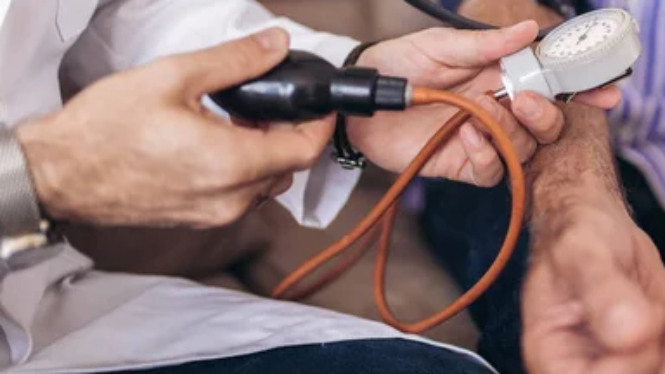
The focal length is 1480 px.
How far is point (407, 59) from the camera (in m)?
1.133
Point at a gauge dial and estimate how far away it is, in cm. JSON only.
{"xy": [577, 56], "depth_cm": 101.5}
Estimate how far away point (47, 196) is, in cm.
98.9
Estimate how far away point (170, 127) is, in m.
0.955
